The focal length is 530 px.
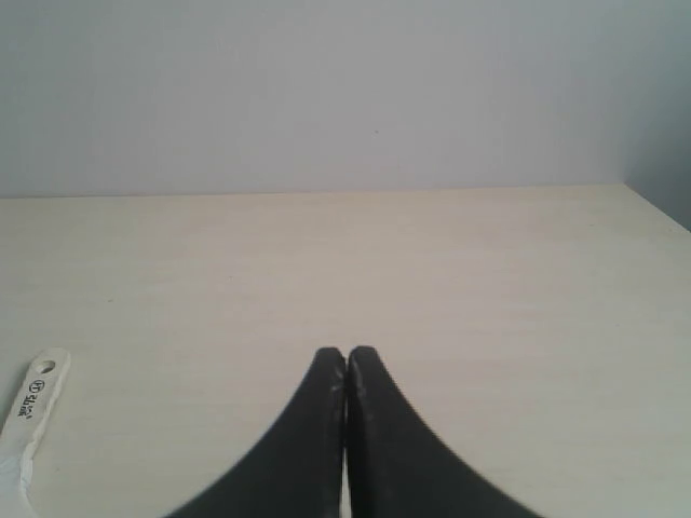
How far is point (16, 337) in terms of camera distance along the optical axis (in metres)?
0.433

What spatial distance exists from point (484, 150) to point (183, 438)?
0.493m

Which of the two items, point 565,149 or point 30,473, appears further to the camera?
point 565,149

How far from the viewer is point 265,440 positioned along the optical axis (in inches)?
3.15

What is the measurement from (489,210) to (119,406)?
46.0 centimetres

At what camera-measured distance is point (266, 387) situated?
15.33 inches

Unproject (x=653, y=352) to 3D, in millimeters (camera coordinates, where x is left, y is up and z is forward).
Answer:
(-247, -91, 429)

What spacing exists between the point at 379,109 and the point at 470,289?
10.03 inches

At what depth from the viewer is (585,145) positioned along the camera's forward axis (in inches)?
26.74

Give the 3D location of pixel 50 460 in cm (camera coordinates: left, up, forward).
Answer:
(18.1, -13.7, 33.2)

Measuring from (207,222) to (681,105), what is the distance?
59.0 cm

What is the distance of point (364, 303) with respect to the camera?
1.574ft

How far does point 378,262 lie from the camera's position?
0.543 meters

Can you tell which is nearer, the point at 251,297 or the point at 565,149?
the point at 251,297

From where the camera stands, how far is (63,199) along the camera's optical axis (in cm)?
66.1

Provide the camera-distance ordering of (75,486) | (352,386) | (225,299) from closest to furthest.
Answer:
(352,386), (75,486), (225,299)

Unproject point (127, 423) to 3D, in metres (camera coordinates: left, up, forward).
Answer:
(0.144, -0.124, 0.359)

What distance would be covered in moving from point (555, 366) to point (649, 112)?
413 mm

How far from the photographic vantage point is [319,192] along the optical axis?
2.265 feet

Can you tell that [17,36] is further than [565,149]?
No

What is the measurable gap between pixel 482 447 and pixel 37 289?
16.00 inches

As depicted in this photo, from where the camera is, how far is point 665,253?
570 mm

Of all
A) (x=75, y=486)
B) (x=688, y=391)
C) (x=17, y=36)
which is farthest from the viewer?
(x=17, y=36)
